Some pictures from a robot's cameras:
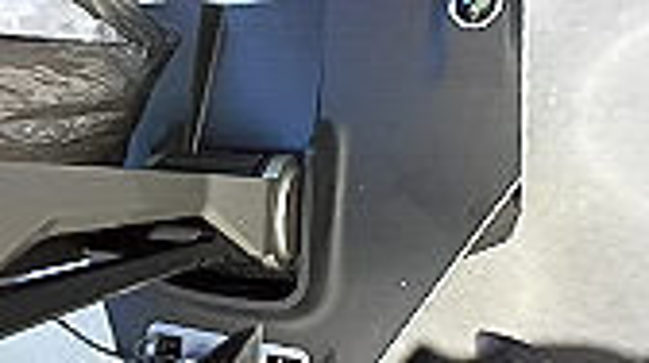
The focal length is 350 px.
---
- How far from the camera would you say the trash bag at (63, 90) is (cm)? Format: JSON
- {"result_cm": 27.4}
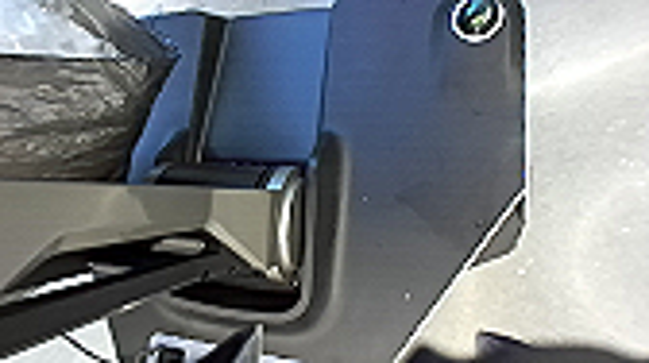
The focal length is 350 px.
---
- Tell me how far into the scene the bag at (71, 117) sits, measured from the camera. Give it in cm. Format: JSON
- {"result_cm": 24.4}
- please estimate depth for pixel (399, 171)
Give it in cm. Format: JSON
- {"result_cm": 38.8}
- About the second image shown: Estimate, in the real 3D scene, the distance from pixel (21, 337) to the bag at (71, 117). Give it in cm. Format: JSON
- {"result_cm": 15.3}
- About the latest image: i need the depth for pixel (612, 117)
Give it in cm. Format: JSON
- {"result_cm": 60.4}
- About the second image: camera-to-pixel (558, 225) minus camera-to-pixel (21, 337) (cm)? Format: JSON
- {"result_cm": 47.6}
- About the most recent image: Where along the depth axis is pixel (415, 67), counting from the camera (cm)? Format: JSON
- {"result_cm": 40.3}
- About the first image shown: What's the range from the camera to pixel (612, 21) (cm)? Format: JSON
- {"result_cm": 58.8}
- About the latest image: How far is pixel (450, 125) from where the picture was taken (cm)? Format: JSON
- {"result_cm": 38.5}
